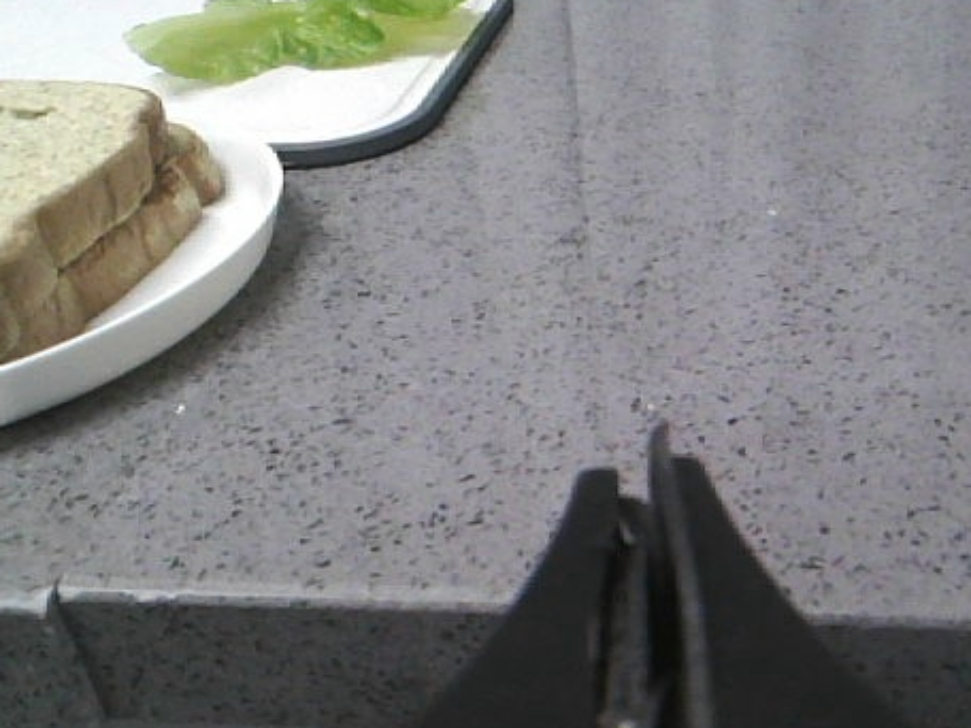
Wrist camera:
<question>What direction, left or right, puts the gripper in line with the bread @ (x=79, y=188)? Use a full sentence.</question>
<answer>The bread @ (x=79, y=188) is positioned to the gripper's left.</answer>
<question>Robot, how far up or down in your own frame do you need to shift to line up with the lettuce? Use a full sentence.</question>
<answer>In the eye-in-hand camera, the up/down gap between the gripper's aim and the lettuce is 0.006 m up.</answer>
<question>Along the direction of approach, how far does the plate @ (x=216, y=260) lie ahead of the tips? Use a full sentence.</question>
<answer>Moving straight along its axis, the tool tip reaches the level of the plate @ (x=216, y=260) after 0.164 m.</answer>
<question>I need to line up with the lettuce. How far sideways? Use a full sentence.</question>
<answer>In the left-right direction, the lettuce is displaced from the claw by 0.116 m left.</answer>
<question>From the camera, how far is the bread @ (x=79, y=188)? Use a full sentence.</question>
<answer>Along the camera's viewing axis, the bread @ (x=79, y=188) is 0.283 m out.</answer>
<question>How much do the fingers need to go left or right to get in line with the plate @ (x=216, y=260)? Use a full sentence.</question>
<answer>To line the gripper up with the plate @ (x=216, y=260), it needs to move 0.113 m left.</answer>
